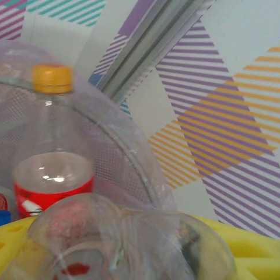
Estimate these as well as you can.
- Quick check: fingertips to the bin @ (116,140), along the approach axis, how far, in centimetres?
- Approx. 11.4 cm.
